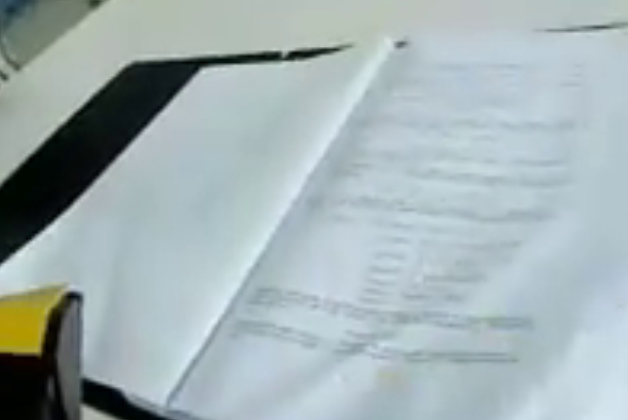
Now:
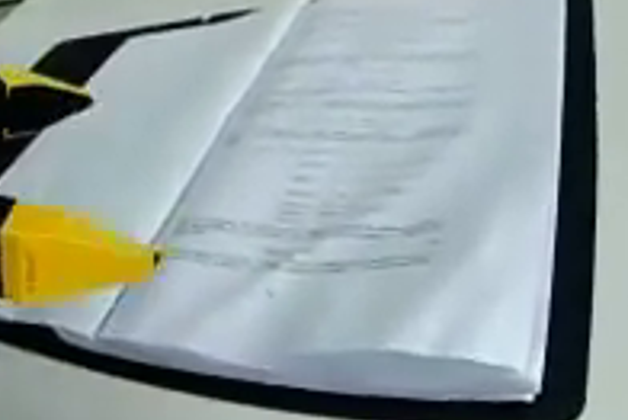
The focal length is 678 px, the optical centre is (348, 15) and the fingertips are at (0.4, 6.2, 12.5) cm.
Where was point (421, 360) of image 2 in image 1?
out of view
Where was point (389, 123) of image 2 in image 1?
[477, 199]
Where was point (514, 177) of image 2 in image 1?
[605, 273]
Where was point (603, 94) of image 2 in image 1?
out of view
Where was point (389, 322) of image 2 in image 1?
out of view
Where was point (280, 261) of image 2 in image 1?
[362, 345]
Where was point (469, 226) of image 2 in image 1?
[557, 324]
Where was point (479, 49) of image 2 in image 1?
[571, 120]
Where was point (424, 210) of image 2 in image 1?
[512, 301]
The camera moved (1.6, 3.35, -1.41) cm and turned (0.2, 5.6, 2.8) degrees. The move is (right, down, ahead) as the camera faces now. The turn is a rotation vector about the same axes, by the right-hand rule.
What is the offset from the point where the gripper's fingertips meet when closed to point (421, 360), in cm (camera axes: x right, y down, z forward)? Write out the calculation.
Match in image 1: out of view, so can't triangulate
Estimated depth ≈ 19.7 cm
Right of the camera ≈ 2.3 cm
Down from the camera ≈ 11.1 cm
Offset = (right, down, depth) - fingertips = (2.3, 11.1, 19.7) - (0.4, 6.2, 12.5) = (1.9, 4.9, 7.2) cm
Would the fingertips close on that exact spot? no
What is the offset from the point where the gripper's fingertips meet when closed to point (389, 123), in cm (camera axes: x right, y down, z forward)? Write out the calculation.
Match in image 1: (477, 199)
Lens distortion: too large to triangulate
Estimated depth ≈ 33.2 cm
Right of the camera = (x - centre x) × depth / focal length = (389 - 348) × 33.2 / 678 = 2.0 cm
Down from the camera = (y - centre y) × depth / focal length = (123 - 15) × 33.2 / 678 = 5.3 cm
Offset = (right, down, depth) - fingertips = (2.0, 5.3, 33.2) - (0.4, 6.2, 12.5) = (1.6, -0.9, 20.7) cm
Would the fingertips close on that exact spot? no
